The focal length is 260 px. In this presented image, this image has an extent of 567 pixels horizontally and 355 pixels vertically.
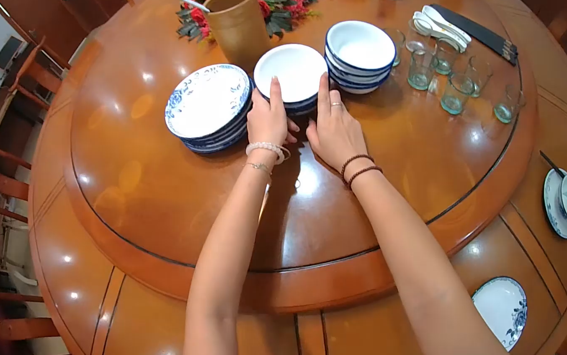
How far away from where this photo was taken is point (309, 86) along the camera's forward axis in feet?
1.22

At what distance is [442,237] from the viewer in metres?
0.32

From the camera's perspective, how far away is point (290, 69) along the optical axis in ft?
1.24

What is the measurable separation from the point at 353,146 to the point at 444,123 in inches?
7.50

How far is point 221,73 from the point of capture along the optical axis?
0.44 m

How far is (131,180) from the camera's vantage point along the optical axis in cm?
46.7

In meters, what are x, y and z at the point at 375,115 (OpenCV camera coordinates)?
(0.158, -0.109, 0.414)

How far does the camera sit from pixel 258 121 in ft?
1.15

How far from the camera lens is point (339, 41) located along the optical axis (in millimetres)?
355

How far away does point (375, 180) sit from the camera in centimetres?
30.7

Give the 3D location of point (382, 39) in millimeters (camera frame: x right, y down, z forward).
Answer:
(157, -225, 352)

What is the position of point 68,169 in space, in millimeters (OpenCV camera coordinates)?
(-623, -30, 549)

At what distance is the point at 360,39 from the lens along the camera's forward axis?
35.4cm

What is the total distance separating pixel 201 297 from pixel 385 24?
0.66 metres

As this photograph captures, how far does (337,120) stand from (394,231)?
6.98 inches

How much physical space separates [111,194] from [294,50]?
0.46 metres

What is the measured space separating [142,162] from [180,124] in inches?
6.19
